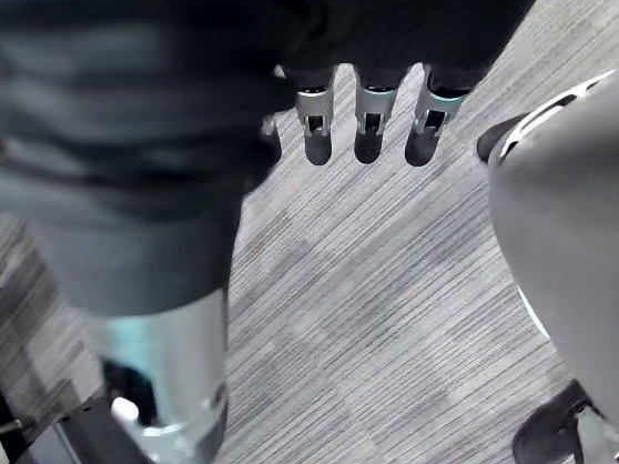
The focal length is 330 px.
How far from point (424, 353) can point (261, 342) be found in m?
0.306

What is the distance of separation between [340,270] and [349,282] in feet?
0.094

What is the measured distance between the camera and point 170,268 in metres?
0.060

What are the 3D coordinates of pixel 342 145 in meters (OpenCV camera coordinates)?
(0.060, -0.156, 0.609)

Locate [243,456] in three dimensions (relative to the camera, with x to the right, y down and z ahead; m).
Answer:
(-0.132, 0.451, 0.674)

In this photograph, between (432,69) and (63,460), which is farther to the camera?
(63,460)

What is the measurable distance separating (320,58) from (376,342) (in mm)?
581

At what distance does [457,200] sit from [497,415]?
0.349 m

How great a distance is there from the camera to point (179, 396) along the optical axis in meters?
0.070

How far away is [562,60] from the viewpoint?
1.686 feet

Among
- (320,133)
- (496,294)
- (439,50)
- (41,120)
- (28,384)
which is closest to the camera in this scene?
(41,120)

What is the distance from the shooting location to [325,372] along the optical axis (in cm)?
61.7

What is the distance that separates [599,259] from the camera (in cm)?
12.6

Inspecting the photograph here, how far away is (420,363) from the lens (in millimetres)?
571

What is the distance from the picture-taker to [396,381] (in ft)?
1.909

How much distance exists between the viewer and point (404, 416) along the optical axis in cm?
57.4

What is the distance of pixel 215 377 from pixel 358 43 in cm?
7.9

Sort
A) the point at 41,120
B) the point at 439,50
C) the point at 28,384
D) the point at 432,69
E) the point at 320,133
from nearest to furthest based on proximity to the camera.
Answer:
the point at 41,120
the point at 439,50
the point at 432,69
the point at 320,133
the point at 28,384

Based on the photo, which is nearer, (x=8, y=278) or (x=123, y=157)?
(x=123, y=157)

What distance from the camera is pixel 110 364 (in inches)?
2.60

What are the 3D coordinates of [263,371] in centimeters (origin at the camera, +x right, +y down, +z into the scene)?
(-9.0, 27.5, 66.3)

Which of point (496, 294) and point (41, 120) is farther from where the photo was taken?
point (496, 294)

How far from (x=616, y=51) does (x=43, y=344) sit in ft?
4.320
